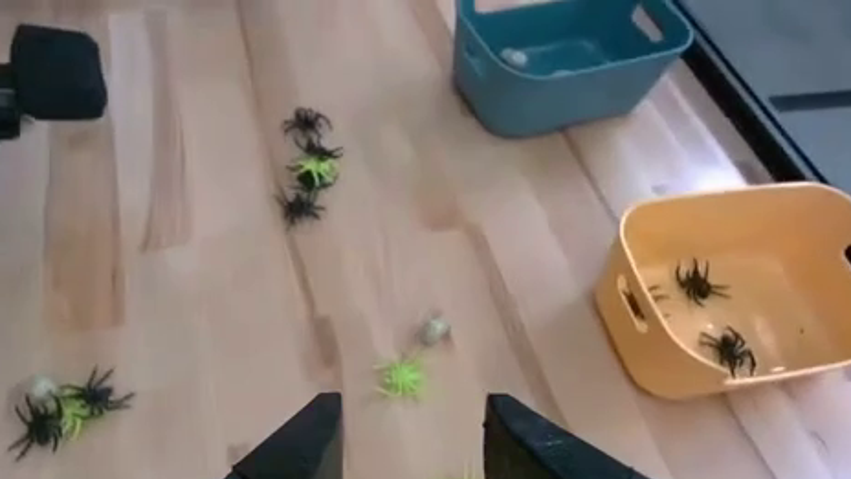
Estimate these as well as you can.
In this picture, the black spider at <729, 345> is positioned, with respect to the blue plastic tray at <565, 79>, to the right.
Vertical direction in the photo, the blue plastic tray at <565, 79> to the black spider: down.
